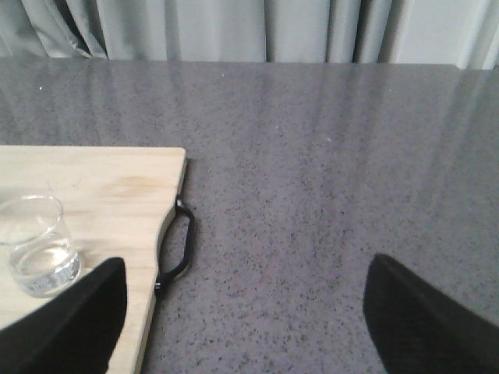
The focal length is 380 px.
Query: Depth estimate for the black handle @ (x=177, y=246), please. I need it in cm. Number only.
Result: 34.2
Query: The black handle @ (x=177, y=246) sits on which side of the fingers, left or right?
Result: left
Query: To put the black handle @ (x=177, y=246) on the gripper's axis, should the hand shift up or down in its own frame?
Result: down
